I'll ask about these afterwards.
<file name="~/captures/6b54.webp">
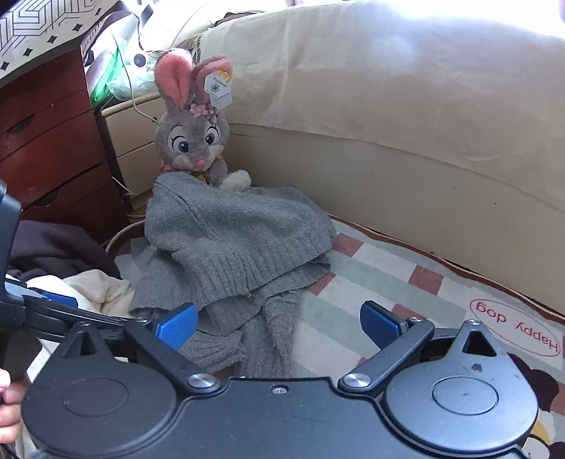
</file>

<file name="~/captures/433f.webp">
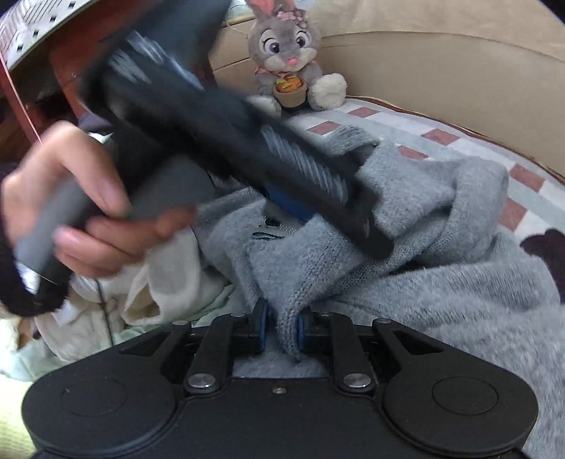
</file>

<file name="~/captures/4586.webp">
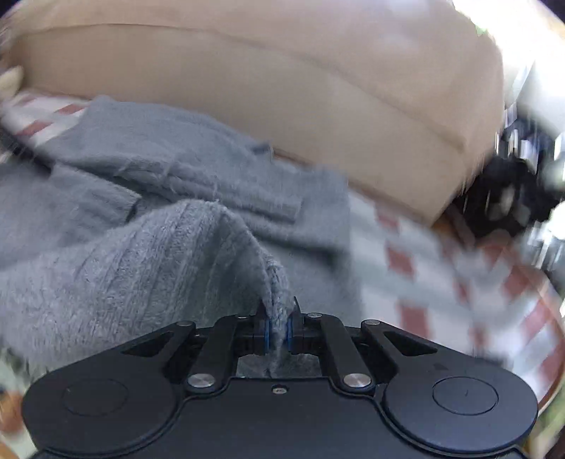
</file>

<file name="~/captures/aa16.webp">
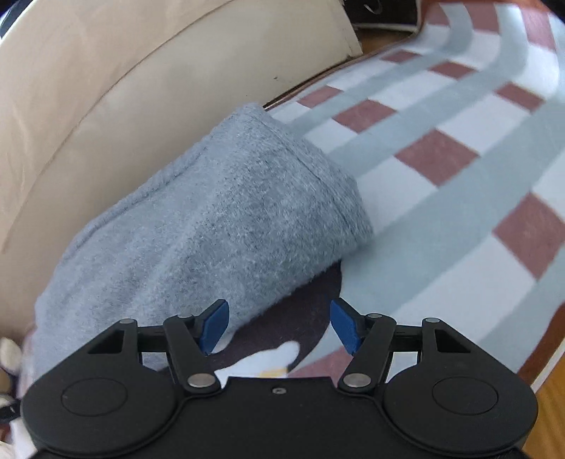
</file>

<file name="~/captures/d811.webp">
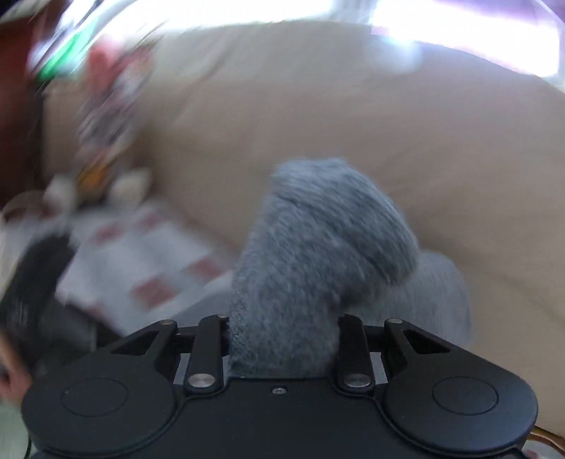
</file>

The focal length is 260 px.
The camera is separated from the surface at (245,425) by 4.4 centimeters.
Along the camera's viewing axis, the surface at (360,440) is 3.9 centimeters out.
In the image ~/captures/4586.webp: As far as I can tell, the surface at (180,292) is 11.9 centimeters from the camera.
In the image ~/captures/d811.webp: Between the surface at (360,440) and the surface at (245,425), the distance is 2.3 centimeters.
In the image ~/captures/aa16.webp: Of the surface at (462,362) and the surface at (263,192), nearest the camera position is the surface at (462,362).
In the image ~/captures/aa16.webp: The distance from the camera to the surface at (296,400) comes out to 5.1 centimeters.
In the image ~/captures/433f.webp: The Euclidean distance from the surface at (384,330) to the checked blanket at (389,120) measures 56.5 centimeters.
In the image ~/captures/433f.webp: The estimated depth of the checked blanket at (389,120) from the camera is 50.3 centimeters.
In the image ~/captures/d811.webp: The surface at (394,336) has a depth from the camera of 7.9 centimeters.
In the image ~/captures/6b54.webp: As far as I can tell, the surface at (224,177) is 64.5 centimeters from the camera.
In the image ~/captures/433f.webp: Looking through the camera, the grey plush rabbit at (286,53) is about 49.5 centimeters away.
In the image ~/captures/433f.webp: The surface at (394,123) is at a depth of 49.1 centimeters.
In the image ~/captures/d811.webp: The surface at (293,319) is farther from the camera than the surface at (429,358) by 2.9 centimeters.
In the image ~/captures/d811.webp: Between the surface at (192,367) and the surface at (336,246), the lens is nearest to the surface at (192,367).
